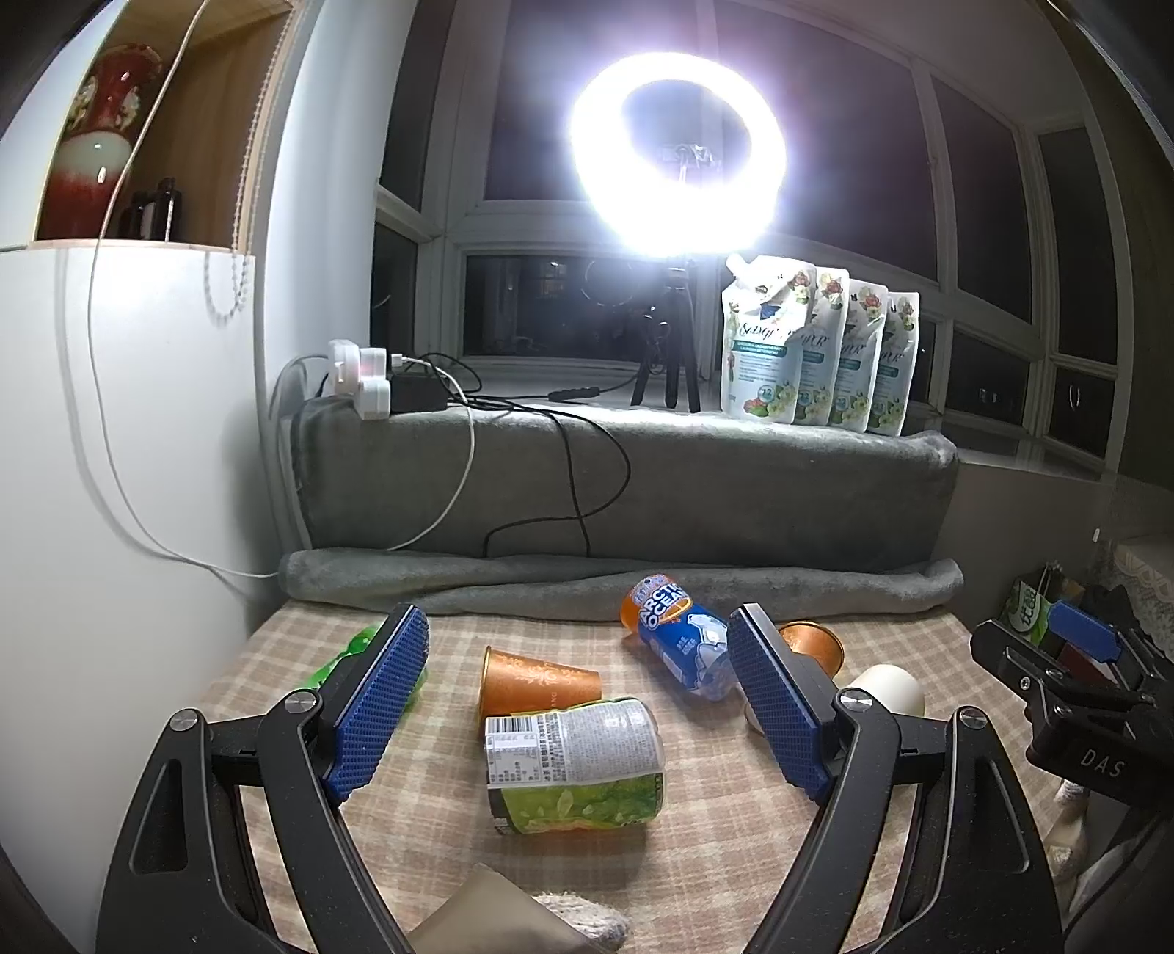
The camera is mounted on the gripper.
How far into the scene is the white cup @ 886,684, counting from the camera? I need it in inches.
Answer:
9.9 in
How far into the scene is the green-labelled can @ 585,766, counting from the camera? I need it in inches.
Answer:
8.2 in
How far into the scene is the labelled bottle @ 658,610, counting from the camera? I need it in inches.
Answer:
15.2 in
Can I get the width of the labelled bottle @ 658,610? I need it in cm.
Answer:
5.7 cm
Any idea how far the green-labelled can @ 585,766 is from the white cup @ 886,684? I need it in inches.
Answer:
9.0 in
